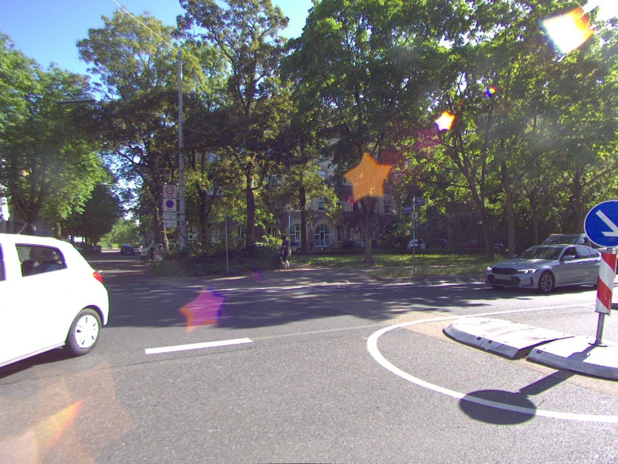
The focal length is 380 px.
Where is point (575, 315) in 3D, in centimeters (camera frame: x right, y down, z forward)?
(502, 151, 723)

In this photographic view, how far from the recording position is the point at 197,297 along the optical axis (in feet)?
29.9

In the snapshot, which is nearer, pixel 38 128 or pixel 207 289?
pixel 207 289

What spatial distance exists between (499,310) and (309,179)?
2946 cm

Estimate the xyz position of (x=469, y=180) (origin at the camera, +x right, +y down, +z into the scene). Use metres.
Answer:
(10.81, -3.32, 25.81)

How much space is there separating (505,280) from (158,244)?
19.6 meters

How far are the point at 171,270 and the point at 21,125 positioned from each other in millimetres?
7522

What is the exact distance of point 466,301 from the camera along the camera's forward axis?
28.8 ft

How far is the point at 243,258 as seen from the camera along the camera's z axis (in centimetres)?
1957

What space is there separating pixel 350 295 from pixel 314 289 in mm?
1654

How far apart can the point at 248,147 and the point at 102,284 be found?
516 inches

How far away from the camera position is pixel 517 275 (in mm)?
11993

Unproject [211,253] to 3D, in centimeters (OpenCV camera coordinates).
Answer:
(-526, 114, 2045)

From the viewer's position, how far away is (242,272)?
16.5 meters

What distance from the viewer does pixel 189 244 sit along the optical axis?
66.5 feet

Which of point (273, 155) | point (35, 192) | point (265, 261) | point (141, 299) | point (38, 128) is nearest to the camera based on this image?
point (141, 299)

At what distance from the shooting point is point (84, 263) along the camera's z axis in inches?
193

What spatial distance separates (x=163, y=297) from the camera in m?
9.27

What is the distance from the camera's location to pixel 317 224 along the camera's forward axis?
185ft

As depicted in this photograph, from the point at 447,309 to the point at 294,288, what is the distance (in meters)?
4.97

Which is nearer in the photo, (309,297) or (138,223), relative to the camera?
(309,297)

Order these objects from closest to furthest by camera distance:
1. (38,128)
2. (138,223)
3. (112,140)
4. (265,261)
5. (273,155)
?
(38,128)
(265,261)
(273,155)
(112,140)
(138,223)

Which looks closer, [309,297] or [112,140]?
[309,297]
